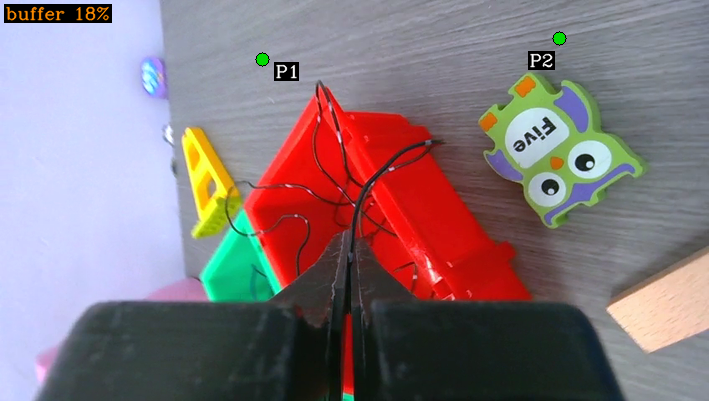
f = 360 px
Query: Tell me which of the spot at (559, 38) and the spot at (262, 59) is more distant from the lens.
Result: The spot at (262, 59) is further.
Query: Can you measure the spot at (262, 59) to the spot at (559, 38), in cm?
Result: My estimate is 27.5 cm.
